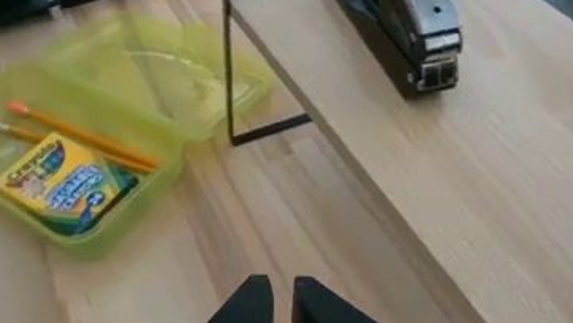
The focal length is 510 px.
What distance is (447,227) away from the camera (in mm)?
254

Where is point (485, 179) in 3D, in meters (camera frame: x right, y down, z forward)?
(0.102, 0.010, 0.270)

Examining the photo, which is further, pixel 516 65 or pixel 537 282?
pixel 516 65

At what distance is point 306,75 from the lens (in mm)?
332

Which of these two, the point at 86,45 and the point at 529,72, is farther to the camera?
the point at 86,45

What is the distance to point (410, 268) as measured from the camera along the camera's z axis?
1.315 ft

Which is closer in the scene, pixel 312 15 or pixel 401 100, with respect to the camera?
pixel 401 100

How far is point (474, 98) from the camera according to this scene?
0.31 metres

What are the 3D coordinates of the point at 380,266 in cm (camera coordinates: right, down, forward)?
(7.3, 8.3, 40.1)

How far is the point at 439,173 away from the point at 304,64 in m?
0.12

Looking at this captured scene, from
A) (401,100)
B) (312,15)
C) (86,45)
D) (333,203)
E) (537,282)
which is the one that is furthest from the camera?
(86,45)

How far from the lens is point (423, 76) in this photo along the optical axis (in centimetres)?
28.9

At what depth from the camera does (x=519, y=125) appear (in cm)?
29.4

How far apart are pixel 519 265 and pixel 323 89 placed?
151 millimetres

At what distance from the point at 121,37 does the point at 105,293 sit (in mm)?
333

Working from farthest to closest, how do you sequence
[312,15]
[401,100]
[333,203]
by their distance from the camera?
[333,203] → [312,15] → [401,100]

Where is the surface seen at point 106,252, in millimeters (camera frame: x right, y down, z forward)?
(-143, 72, 392)

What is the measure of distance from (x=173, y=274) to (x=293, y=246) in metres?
0.10

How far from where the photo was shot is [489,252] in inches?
9.60

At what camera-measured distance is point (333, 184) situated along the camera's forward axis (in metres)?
0.46

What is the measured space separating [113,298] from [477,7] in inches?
13.26

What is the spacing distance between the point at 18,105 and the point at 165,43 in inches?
6.86

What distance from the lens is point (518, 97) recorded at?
309 millimetres
